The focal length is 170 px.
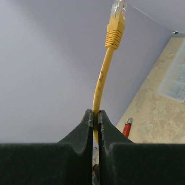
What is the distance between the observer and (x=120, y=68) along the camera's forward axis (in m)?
0.789

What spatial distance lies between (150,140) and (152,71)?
0.325m

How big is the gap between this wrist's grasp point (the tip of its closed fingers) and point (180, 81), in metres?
0.379

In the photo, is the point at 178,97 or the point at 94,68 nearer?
the point at 178,97

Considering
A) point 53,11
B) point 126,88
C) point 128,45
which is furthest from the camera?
point 126,88

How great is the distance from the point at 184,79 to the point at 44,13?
60.3cm

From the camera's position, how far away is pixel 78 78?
79.6cm

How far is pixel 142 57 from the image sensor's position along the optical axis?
0.777 meters

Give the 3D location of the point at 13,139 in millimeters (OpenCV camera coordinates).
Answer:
(-411, 247, 879)

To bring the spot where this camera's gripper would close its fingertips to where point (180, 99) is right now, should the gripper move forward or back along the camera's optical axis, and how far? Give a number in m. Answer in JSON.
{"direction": "forward", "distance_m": 0.265}

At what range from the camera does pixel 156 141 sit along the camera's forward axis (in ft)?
1.595

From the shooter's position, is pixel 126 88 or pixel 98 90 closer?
pixel 98 90

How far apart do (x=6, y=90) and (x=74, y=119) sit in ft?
1.151

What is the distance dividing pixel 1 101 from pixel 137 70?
0.672 m

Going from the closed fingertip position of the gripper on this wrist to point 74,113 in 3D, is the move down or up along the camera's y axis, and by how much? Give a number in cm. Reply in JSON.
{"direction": "down", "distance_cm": 7.6}

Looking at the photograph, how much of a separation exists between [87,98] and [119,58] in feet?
0.808

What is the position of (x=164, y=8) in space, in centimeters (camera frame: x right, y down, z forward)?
(24.2, -28.0, 55.3)

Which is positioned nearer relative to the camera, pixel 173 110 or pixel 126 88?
pixel 173 110

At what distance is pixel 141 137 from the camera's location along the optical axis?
1.885 feet

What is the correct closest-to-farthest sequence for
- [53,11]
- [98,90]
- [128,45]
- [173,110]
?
[98,90] → [173,110] → [53,11] → [128,45]

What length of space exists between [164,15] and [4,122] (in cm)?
86.2

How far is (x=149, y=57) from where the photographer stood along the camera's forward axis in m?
0.778

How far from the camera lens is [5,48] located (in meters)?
0.746

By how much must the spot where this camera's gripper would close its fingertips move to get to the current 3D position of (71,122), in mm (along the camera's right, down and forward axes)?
(-112, 127, 714)

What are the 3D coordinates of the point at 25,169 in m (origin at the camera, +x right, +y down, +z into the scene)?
(-0.012, 0.014, 0.030)

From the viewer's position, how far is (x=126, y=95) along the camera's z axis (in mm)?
829

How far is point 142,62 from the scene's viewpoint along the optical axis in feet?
2.567
